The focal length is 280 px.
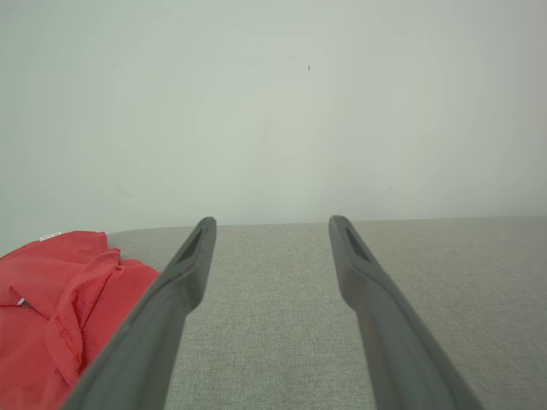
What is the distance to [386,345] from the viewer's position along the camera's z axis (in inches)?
2.63

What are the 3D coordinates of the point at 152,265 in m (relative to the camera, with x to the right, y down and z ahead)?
(-0.157, 0.079, 0.353)

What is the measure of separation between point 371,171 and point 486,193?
281 millimetres

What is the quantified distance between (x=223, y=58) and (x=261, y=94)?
93 mm

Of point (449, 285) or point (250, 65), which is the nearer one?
point (449, 285)

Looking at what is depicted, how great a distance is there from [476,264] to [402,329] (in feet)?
1.13

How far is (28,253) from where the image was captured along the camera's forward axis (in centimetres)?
32.1

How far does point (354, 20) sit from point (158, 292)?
1.905 feet

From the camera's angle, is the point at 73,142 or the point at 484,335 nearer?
the point at 484,335

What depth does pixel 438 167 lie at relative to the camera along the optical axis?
600 millimetres

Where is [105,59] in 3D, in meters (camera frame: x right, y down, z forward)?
(-0.312, -0.271, 0.509)

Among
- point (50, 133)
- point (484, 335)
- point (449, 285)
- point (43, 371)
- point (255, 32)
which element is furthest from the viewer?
point (50, 133)

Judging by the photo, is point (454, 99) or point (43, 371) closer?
point (43, 371)

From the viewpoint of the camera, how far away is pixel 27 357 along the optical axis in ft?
0.67

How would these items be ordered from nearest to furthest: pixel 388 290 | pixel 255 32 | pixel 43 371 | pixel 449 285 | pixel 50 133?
pixel 388 290
pixel 43 371
pixel 449 285
pixel 255 32
pixel 50 133

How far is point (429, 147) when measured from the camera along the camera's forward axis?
1.914 feet

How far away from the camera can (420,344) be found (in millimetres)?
62

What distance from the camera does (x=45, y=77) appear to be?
1.690 feet

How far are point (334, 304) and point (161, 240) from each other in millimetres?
282

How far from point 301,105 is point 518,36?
432mm

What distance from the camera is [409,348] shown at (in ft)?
0.20

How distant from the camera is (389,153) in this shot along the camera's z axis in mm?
585

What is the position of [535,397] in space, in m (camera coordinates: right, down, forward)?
(0.193, 0.141, 0.187)
